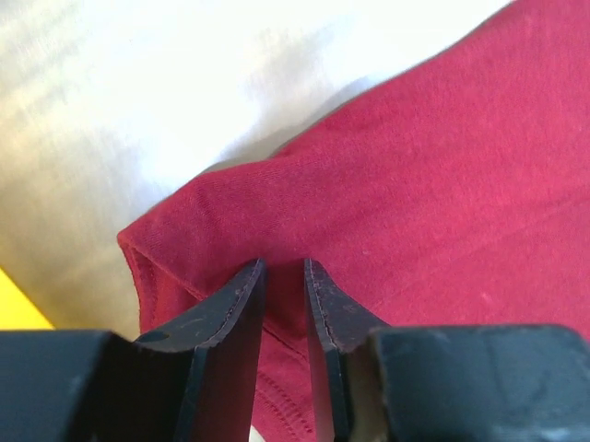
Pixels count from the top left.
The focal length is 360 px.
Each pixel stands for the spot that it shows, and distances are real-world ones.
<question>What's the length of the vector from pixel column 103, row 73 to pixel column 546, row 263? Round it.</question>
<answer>8 inches.</answer>
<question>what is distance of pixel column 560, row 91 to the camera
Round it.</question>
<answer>6 inches.</answer>
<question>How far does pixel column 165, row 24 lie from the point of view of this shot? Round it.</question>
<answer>5 inches.</answer>
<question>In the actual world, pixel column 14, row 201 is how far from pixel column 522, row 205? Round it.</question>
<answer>8 inches.</answer>
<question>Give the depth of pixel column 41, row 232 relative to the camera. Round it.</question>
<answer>5 inches.</answer>
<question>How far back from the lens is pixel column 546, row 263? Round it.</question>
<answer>6 inches.</answer>
